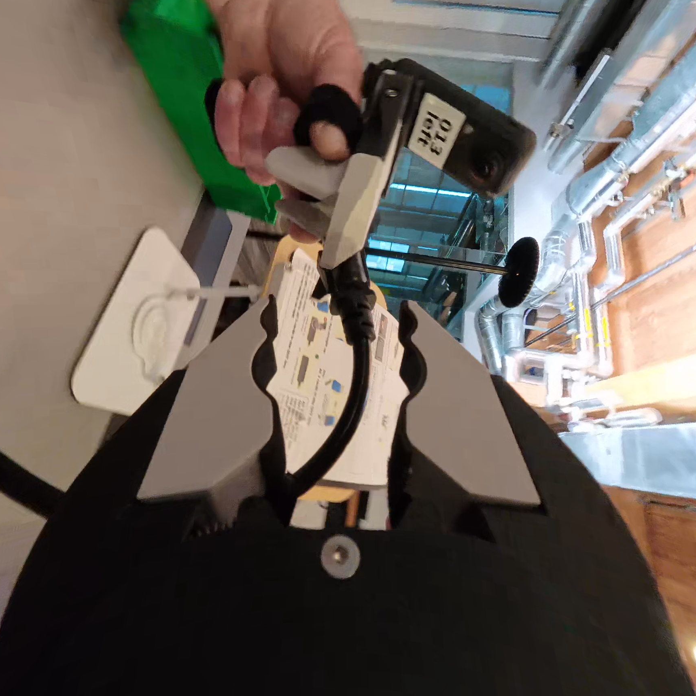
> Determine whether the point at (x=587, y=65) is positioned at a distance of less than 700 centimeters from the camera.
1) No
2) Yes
2)
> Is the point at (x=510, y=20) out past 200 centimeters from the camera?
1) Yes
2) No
1)
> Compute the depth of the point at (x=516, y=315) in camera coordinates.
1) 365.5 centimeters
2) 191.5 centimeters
1)
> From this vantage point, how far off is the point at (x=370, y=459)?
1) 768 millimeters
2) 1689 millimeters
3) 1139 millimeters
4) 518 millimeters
4)
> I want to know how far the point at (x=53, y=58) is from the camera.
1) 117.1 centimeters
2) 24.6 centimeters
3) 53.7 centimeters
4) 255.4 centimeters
2)
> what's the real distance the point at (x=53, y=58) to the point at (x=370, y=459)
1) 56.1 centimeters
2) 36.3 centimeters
1)
